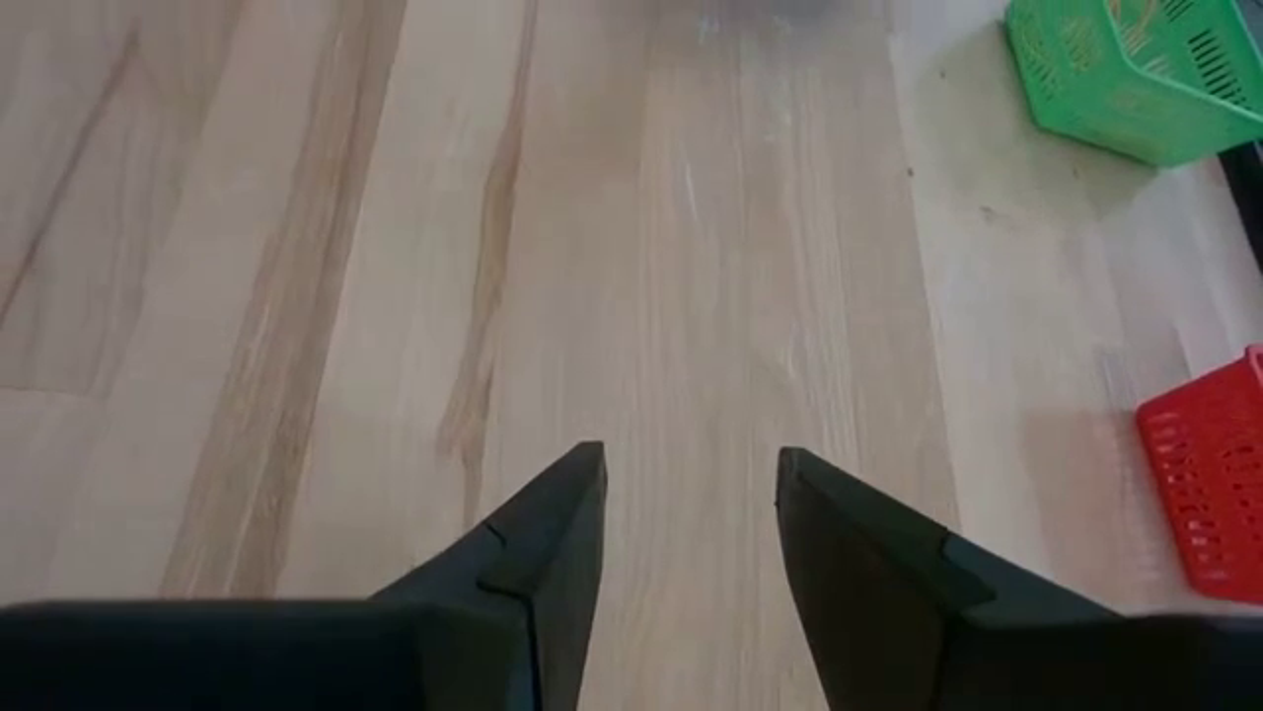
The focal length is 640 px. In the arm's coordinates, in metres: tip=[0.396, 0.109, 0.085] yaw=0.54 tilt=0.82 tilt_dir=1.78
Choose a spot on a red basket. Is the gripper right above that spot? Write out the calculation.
Red basket: pixel (1198, 423)
Going straight down, the gripper lands at: (569, 537)
Offset right in the picture ≈ 0.283 m
Offset up in the picture ≈ 0.059 m
Picture right, in the arm's axes = (cos(yaw), sin(yaw)) = (cos(0.54), sin(0.54)) = (0.858, 0.514)
Picture up, in the arm's axes = (-sin(yaw), cos(yaw)) = (-0.514, 0.858)
Move = offset right × picture right + offset up × picture up = 0.283 × (0.858, 0.514) + 0.059 × (-0.514, 0.858) = (0.212, 0.196) m
Goal = tip + move = (0.396, 0.109) + (0.212, 0.196) = (0.608, 0.305) m
Distance to move = √(0.212² + 0.196²) = 0.289 m
Lined up (within 0.02 m)? 0.289 ≥ 0.02, so no
